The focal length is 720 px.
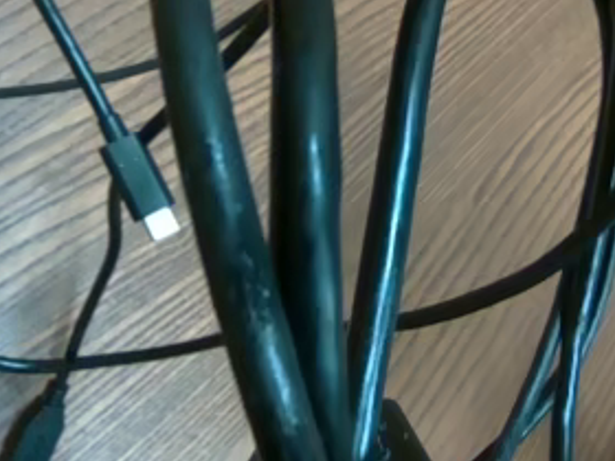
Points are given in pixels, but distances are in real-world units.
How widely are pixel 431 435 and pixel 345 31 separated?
230mm

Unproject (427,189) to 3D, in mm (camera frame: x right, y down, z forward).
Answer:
(71, -24, 415)

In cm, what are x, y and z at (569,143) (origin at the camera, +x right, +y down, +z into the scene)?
(18.6, -6.1, 49.0)

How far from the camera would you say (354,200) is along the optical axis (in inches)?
15.34

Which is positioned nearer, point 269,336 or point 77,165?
point 269,336

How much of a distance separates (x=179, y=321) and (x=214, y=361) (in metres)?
0.024

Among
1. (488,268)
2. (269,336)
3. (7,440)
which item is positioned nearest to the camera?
(269,336)

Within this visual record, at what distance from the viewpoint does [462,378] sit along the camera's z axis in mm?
400

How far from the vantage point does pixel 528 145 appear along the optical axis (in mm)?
468

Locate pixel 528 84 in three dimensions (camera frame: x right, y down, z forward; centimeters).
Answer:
(15.4, -10.2, 48.2)

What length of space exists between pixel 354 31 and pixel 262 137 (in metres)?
0.096

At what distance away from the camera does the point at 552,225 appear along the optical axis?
1.520 ft

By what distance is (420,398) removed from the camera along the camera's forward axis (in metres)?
0.384

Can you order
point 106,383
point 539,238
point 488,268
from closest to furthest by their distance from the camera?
point 106,383 → point 488,268 → point 539,238

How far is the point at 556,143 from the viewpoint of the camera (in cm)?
48.3

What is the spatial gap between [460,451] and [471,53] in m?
0.247

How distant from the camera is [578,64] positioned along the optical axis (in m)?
0.516

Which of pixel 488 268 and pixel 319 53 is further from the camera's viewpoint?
pixel 488 268

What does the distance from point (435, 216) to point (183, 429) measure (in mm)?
186

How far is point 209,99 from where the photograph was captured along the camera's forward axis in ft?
0.237

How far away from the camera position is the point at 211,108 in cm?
7.2
